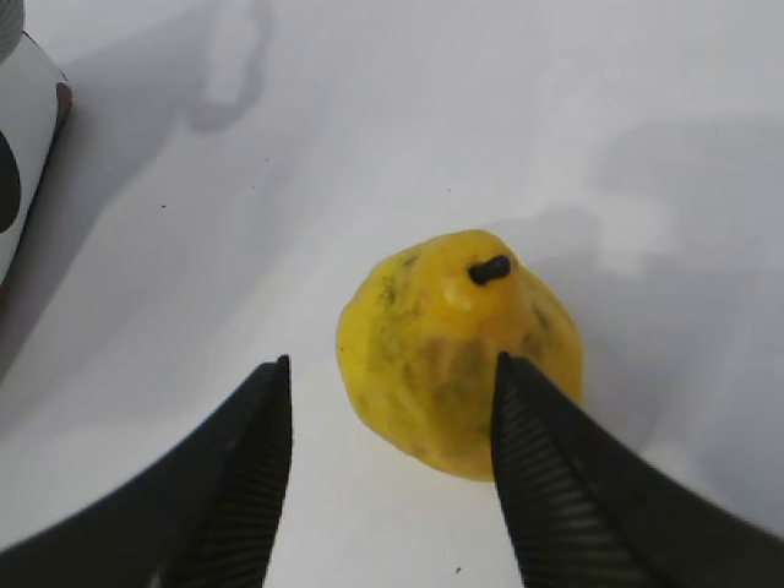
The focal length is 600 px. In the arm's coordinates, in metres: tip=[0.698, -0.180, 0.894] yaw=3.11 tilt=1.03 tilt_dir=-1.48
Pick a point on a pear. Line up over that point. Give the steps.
Pear: at (459, 355)
Where the gripper would land: (428, 476)
Error right in the image ≈ 0.013 m
Error up in the image ≈ 0.016 m
Image right, in the arm's axes = (cos(yaw), sin(yaw)) = (cos(3.11), sin(3.11)) = (-1.000, 0.032)
Image up, in the arm's axes = (-sin(yaw), cos(yaw)) = (-0.032, -1.000)
Move = error right · image right + error up · image up = 0.013 · (-1.000, 0.032) + 0.016 · (-0.032, -1.000) = (-0.014, -0.016) m
Goal = tip + move = (0.698, -0.180) + (-0.014, -0.016) = (0.684, -0.196) m
Distance to move = √((-0.014)² + (-0.016)²) = 0.021 m
Lined up before the move (within 0.02 m)? 0.021 ≥ 0.02, so no
